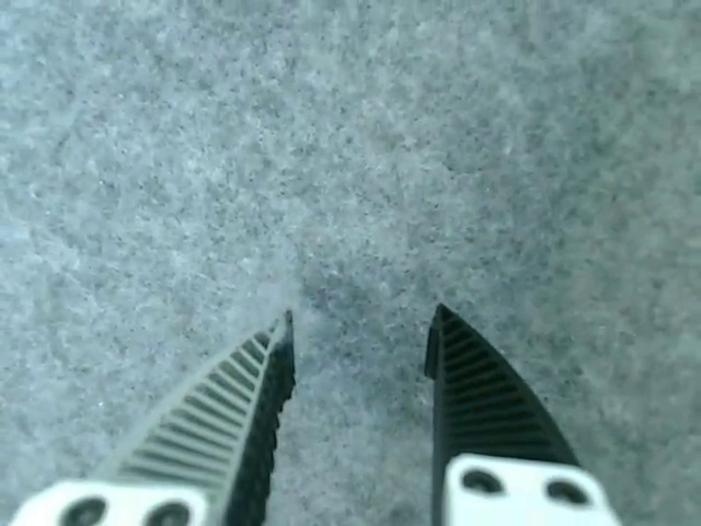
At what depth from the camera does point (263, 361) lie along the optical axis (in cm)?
10.9

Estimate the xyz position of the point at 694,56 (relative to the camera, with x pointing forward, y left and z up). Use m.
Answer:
(0.136, -0.096, 0.058)

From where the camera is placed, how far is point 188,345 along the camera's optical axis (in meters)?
0.153

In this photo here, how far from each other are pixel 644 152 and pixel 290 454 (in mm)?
139

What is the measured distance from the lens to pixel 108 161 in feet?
0.470

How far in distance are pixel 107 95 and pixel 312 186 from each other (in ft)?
0.206

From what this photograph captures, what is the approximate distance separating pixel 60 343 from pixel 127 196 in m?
0.051

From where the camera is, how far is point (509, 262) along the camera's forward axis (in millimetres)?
147

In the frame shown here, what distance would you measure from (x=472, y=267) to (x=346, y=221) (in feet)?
0.131

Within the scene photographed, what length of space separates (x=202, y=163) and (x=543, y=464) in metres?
0.115

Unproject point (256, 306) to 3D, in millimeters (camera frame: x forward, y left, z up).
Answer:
(150, 28, -12)

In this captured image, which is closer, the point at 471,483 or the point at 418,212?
the point at 471,483

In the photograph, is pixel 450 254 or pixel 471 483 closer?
pixel 471 483

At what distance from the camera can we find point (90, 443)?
0.159m

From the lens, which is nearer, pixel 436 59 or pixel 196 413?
pixel 196 413

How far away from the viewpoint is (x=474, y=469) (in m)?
0.076

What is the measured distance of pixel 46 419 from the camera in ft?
0.519

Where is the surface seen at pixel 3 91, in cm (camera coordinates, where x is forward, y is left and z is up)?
(14.0, 9.8, 5.0)

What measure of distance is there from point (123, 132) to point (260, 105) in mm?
40

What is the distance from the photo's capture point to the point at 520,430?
0.291 feet

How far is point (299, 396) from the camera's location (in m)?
0.156
